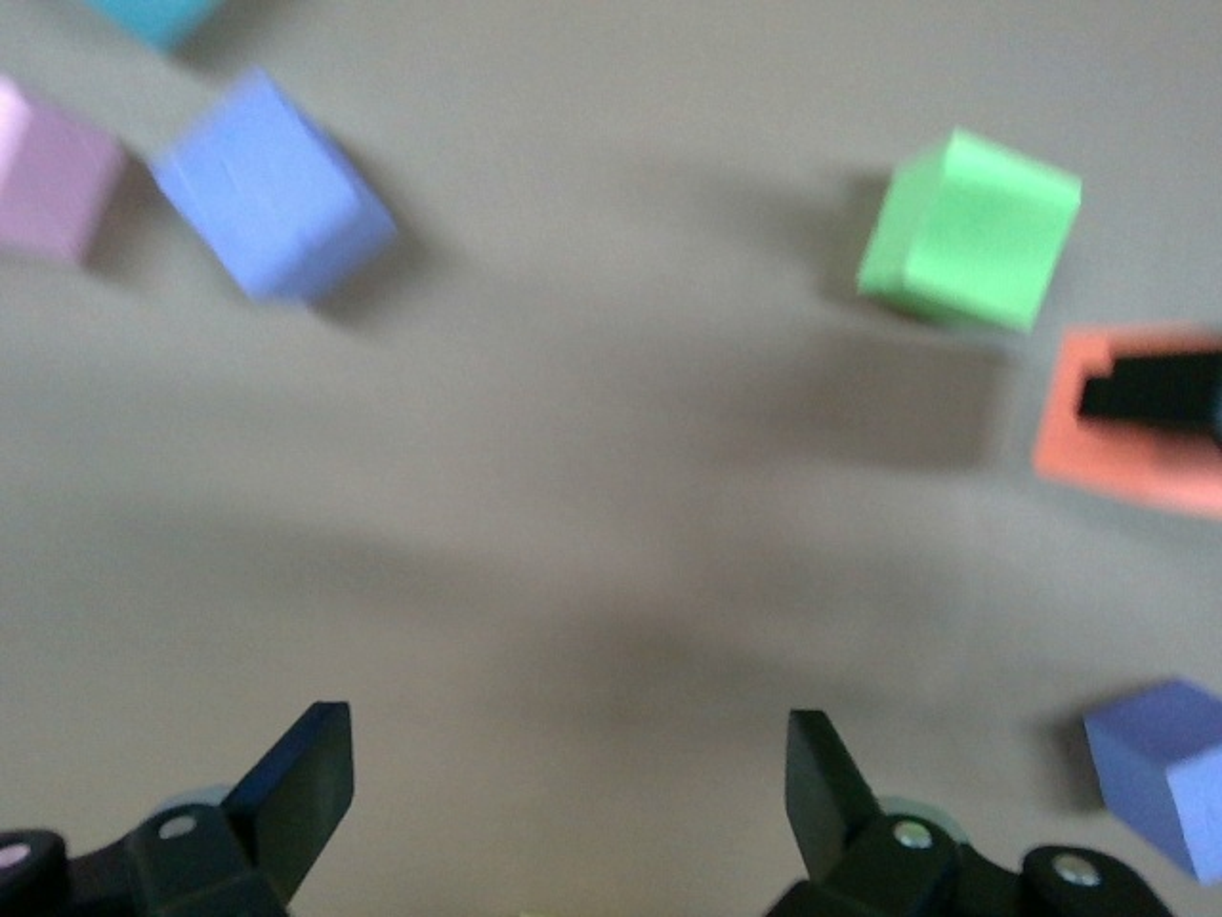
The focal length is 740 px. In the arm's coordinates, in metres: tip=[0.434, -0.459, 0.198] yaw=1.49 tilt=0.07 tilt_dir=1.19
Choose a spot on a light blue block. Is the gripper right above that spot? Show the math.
Light blue block: at (260, 182)
Spot straight below the gripper: (568, 547)
Error right in the picture ≈ -0.116 m
Error up in the picture ≈ 0.161 m
Picture right, in the arm's axes = (cos(yaw), sin(yaw)) = (cos(1.49), sin(1.49)) = (0.081, 0.997)
Picture up, in the arm's axes = (-sin(yaw), cos(yaw)) = (-0.997, 0.081)
Move = error right × picture right + error up × picture up = -0.116 × (0.081, 0.997) + 0.161 × (-0.997, 0.081) = (-0.170, -0.103) m
New position = tip + move = (0.434, -0.459) + (-0.170, -0.103) = (0.264, -0.562) m
Length of the move = √((-0.170)² + (-0.103)²) = 0.199 m
Lined up (within 0.02 m)? 0.199 ≥ 0.02, so no
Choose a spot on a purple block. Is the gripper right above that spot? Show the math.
Purple block: at (62, 163)
Spot straight below the gripper: (568, 547)
Error right in the picture ≈ -0.210 m
Error up in the picture ≈ 0.179 m
Picture right, in the arm's axes = (cos(yaw), sin(yaw)) = (cos(1.49), sin(1.49)) = (0.081, 0.997)
Picture up, in the arm's axes = (-sin(yaw), cos(yaw)) = (-0.997, 0.081)
Move = error right × picture right + error up × picture up = -0.210 × (0.081, 0.997) + 0.179 × (-0.997, 0.081) = (-0.195, -0.195) m
New position = tip + move = (0.434, -0.459) + (-0.195, -0.195) = (0.239, -0.654) m
Length of the move = √((-0.195)² + (-0.195)²) = 0.276 m
Lined up (within 0.02 m)? 0.276 ≥ 0.02, so no
